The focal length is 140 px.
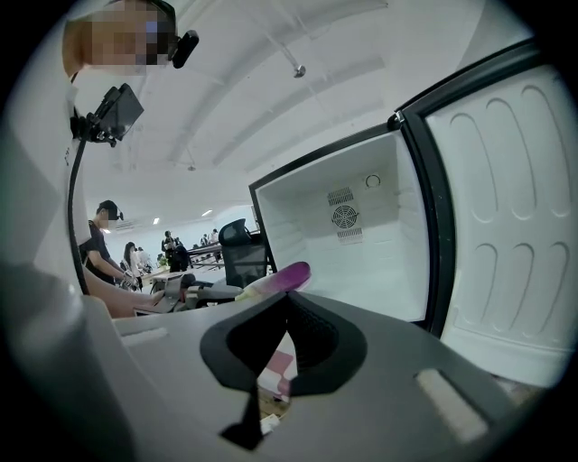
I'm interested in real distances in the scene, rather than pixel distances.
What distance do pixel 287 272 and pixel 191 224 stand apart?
17.178ft

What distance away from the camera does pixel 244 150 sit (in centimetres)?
380.4

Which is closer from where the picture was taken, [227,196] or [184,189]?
[184,189]

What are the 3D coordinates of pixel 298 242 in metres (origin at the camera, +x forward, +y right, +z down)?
(0.503, 0.032, 0.051)

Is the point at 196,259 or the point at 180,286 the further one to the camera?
the point at 196,259

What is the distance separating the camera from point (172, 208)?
3619 mm

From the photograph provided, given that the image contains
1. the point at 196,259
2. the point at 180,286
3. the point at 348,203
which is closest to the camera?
the point at 180,286

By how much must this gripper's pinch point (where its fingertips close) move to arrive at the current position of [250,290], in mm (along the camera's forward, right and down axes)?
(112, -61, 53)

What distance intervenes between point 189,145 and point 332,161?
4.236 m

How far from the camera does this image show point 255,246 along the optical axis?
2.866 ft

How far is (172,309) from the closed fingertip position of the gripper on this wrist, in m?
0.201

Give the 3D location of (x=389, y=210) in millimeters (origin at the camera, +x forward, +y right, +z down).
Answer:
(388, 328, -59)

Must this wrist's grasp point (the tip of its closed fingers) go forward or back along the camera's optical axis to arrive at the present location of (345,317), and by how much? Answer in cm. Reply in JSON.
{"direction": "back", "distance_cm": 4.1}

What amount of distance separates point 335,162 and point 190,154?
450.7cm

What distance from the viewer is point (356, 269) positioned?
48.1cm

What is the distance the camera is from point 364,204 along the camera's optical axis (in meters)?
0.426

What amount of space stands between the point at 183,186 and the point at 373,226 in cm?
519.0

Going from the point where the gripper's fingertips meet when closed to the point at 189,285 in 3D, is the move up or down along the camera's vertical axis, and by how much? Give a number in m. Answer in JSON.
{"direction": "down", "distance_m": 0.058}

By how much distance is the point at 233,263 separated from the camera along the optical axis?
1.010 meters

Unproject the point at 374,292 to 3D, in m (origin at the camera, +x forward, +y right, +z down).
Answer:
(0.373, 0.270, 0.206)

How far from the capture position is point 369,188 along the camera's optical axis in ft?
1.333

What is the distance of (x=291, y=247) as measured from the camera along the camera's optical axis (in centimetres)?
46.0

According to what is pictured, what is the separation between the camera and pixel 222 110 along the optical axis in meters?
2.220

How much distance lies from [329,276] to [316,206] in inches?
11.58

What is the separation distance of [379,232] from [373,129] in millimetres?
330

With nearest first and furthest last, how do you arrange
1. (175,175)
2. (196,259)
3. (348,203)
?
(348,203) → (196,259) → (175,175)

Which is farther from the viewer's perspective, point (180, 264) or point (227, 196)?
point (227, 196)
